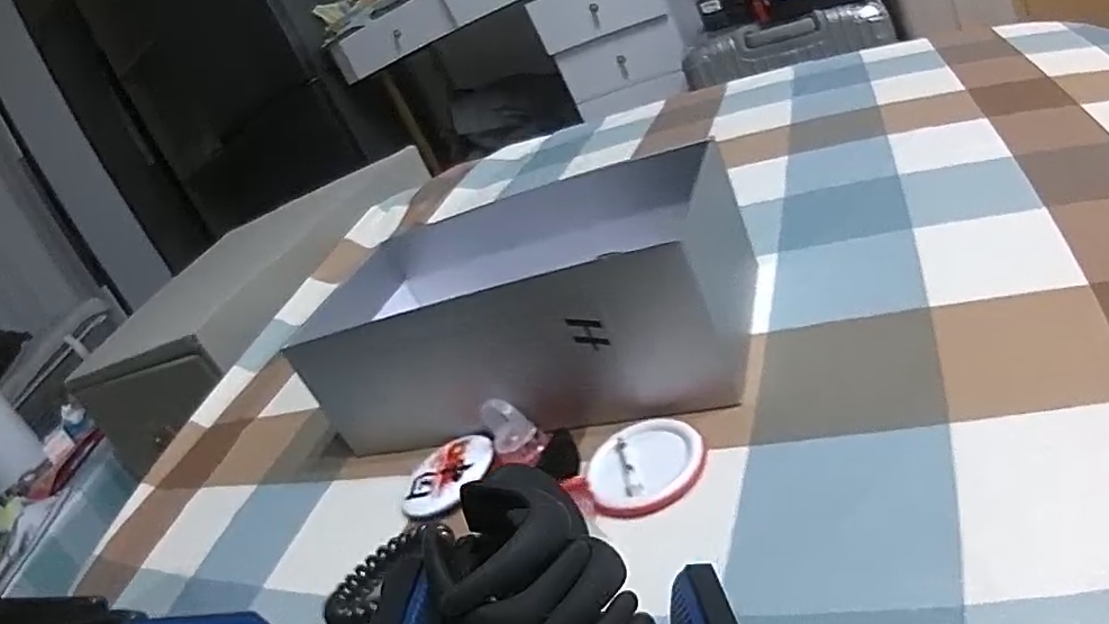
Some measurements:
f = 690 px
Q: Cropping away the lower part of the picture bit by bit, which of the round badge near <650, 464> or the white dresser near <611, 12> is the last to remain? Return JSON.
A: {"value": "the white dresser"}
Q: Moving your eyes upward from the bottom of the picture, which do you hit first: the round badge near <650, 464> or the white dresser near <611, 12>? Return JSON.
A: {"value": "the round badge"}
